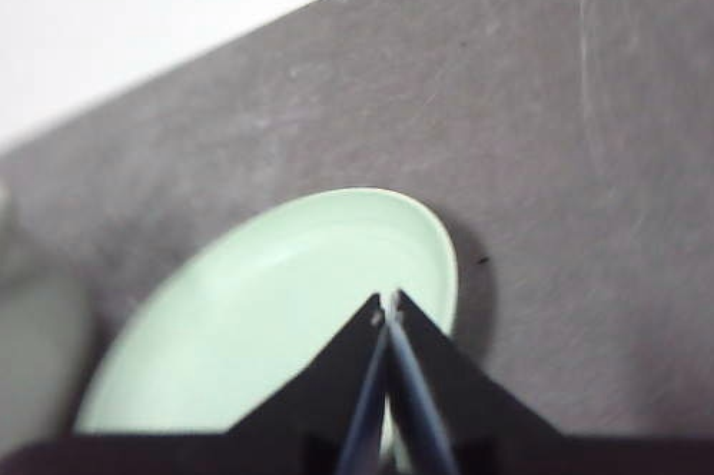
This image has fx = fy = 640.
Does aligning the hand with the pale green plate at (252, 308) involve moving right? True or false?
false
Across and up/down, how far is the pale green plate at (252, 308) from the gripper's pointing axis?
Move the gripper 0.076 meters to the left and 0.123 meters down.
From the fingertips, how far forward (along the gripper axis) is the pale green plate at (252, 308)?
About 0.195 meters along the axis.
